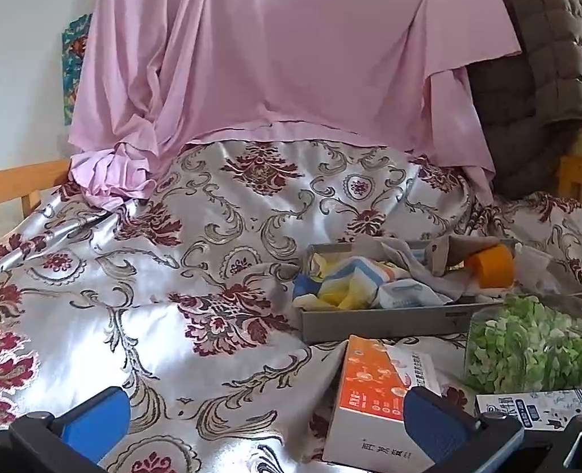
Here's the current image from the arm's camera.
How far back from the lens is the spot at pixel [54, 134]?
The depth is 1.229 metres.
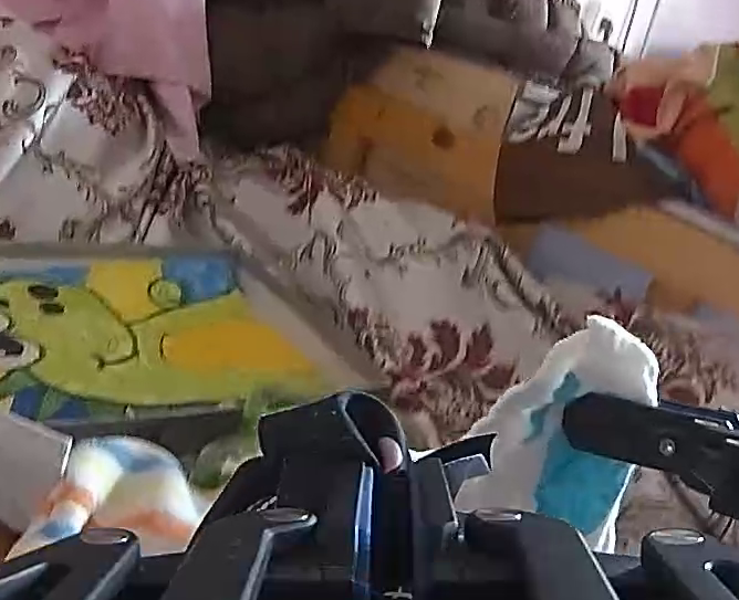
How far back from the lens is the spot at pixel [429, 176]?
The depth is 0.913 metres.
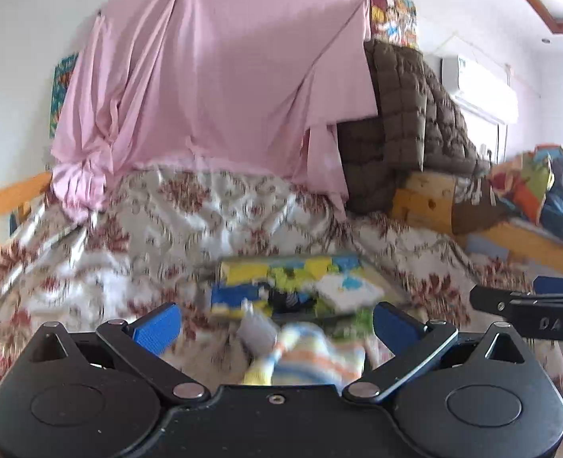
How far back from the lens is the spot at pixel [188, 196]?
The depth is 0.798 metres.
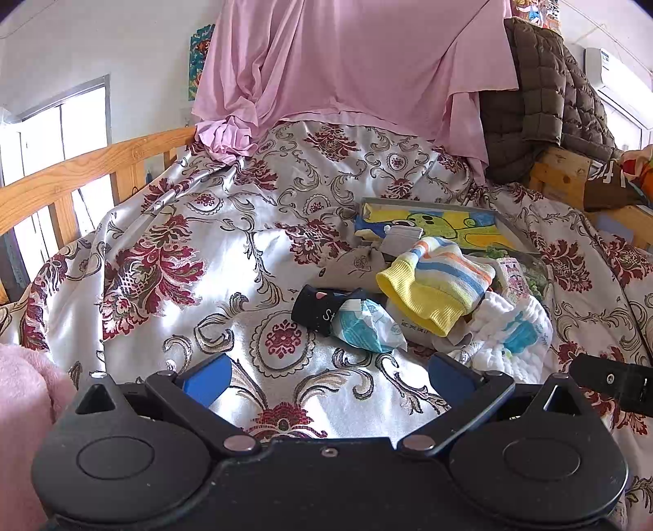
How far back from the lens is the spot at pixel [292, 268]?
The depth is 0.451 metres.
